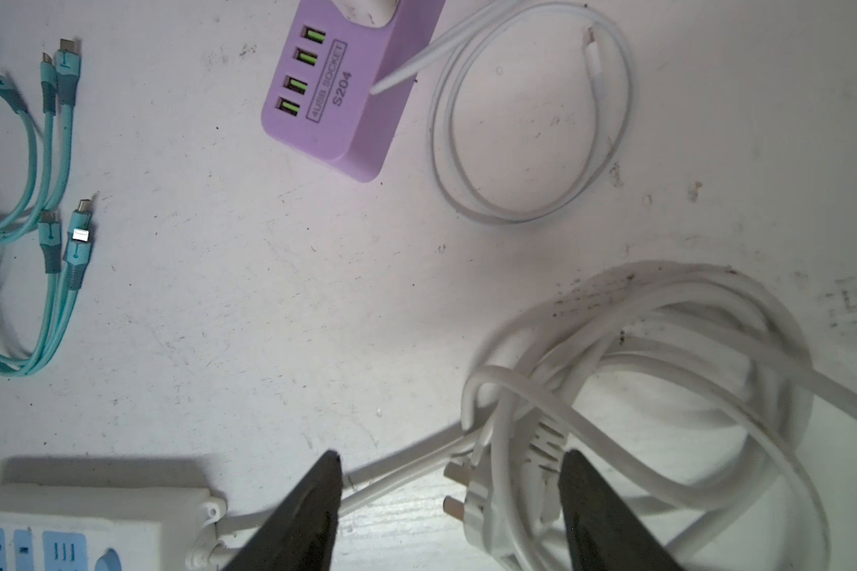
Is the robot hand farther left than the white power strip located at (x=54, y=534)?
(A) No
(B) Yes

A

Someone wants to drag the white power strip located at (x=54, y=534) to the purple USB socket block located at (x=341, y=128). Do they drag it right or left in the picture?
(A) left
(B) right

B

Gripper should approach the purple USB socket block located at (x=341, y=128). Up or down in the image?
(A) up
(B) down

A

To widen the gap from the white power strip located at (x=54, y=534), which vertical direction should the gripper move in the picture?
(A) down
(B) up

B

